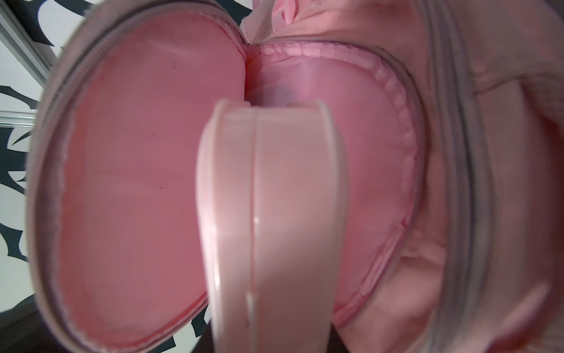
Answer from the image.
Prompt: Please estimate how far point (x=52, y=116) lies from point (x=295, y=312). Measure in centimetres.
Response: 11.2

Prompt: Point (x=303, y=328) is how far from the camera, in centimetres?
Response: 6.1

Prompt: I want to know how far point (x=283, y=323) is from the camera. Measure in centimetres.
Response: 6.1

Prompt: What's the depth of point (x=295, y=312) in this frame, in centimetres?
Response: 6.0

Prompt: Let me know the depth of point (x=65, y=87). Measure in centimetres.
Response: 7.6

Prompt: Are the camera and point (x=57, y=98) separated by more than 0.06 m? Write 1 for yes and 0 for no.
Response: 1

